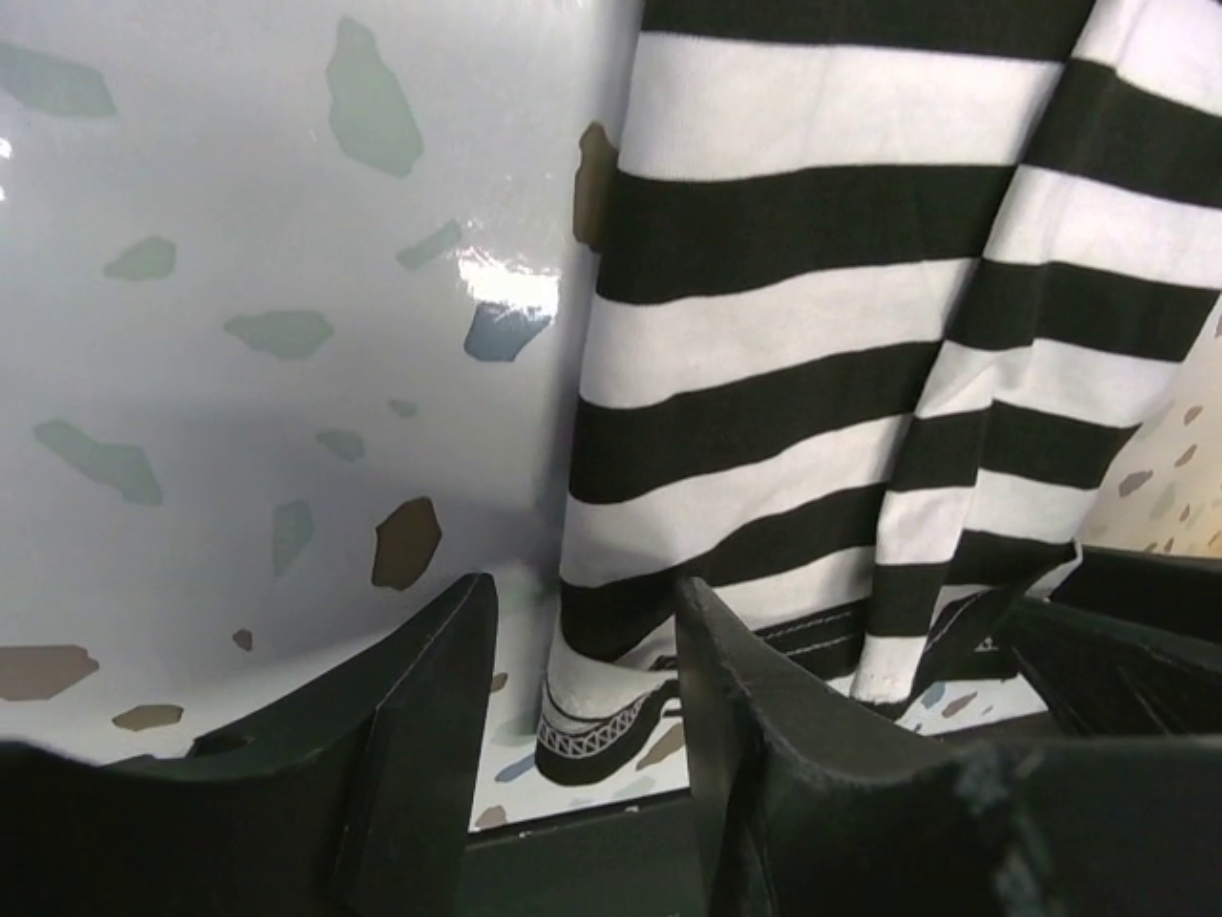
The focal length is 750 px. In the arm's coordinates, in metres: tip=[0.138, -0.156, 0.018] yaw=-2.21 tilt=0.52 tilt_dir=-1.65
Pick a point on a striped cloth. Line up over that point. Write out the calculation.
Striped cloth: pixel (909, 276)
Going straight down, the gripper lands at: (582, 587)
Gap right in the picture ≈ 0.079 m
Gap up in the picture ≈ 0.051 m
Picture right, in the arm's axes = (cos(yaw), sin(yaw)) = (cos(-2.21), sin(-2.21)) = (-0.597, -0.803)
Picture up, in the arm's axes = (-sin(yaw), cos(yaw)) = (0.803, -0.597)
Move = gap right * picture right + gap up * picture up = 0.079 * (-0.597, -0.803) + 0.051 * (0.803, -0.597) = (-0.006, -0.094) m
Target = tip + move = (0.138, -0.156) + (-0.006, -0.094) = (0.132, -0.250) m
Distance to move = sqrt((-0.006)^2 + (-0.094)^2) = 0.094 m
Lined up to begin with (within 0.02 m)? 0.094 >= 0.02, so no
